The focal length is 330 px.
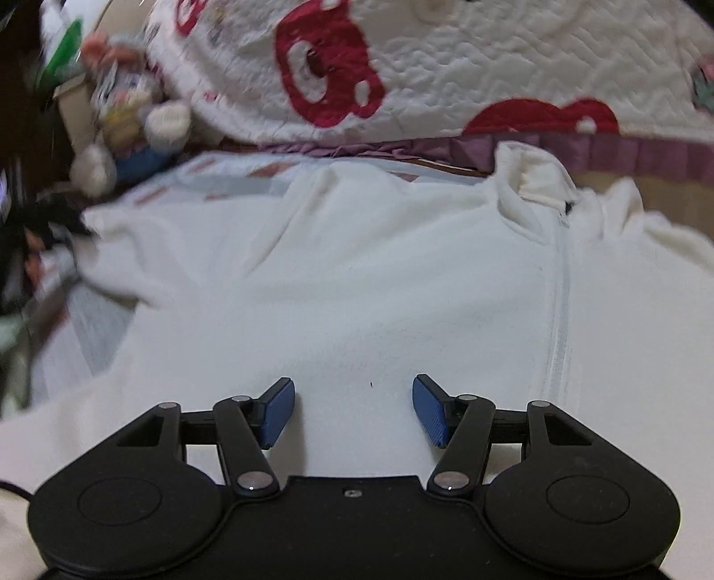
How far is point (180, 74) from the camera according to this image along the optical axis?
57.9 cm

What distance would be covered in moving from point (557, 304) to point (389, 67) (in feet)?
1.21

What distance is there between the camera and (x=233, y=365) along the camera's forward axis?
20.2 centimetres

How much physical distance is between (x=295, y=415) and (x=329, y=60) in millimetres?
483

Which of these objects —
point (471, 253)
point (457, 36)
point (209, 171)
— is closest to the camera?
point (471, 253)

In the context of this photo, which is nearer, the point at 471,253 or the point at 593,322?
the point at 593,322

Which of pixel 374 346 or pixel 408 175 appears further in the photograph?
pixel 408 175

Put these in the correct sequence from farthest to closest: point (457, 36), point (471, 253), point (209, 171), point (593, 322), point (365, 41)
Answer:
1. point (209, 171)
2. point (365, 41)
3. point (457, 36)
4. point (471, 253)
5. point (593, 322)

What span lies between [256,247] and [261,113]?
1.419ft

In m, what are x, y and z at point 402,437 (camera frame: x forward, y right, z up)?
(0.149, 0.023, -0.062)

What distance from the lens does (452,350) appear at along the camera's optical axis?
0.18 meters

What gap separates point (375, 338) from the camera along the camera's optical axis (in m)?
0.20

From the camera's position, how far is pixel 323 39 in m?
0.37

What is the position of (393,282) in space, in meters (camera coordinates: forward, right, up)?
(0.227, 0.027, 0.018)

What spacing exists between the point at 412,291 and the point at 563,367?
0.11 m

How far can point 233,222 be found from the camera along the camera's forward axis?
353mm

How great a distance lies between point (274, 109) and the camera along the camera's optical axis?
0.53 m

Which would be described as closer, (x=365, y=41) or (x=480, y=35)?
(x=480, y=35)

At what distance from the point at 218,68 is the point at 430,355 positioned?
74.0 centimetres

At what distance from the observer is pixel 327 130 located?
0.49m

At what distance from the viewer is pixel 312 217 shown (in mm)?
292

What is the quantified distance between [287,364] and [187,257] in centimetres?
20.6

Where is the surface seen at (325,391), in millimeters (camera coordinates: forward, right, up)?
(176, -16, -45)
